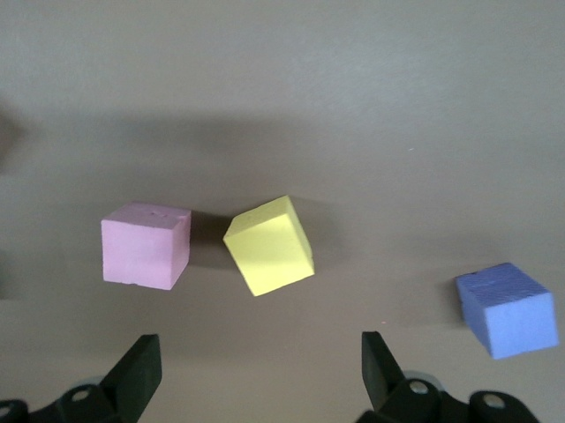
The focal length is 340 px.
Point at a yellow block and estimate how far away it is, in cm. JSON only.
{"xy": [269, 246], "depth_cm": 29.2}
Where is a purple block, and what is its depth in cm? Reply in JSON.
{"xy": [509, 309], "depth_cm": 30.1}
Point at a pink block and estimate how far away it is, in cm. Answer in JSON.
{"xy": [145, 246], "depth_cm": 29.4}
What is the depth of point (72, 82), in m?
0.307
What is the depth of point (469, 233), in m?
0.340
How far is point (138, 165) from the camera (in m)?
0.330
